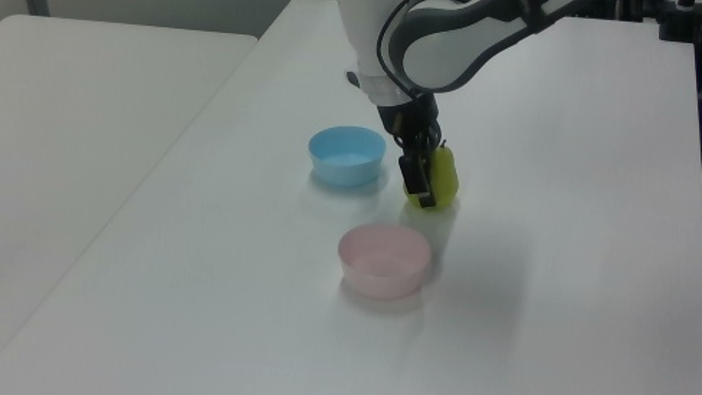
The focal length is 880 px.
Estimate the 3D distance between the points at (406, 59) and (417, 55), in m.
0.02
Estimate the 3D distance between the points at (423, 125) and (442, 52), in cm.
20.4
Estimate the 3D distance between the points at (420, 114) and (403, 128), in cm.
2.9
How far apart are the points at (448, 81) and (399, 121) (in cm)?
17.3
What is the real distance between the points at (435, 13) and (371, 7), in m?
0.10
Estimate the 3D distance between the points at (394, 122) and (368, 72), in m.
0.08
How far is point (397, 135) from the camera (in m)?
1.16
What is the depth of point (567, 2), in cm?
89.1
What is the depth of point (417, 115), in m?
1.13
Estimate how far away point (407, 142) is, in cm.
115.6
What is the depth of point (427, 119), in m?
1.14
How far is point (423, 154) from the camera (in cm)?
116.9
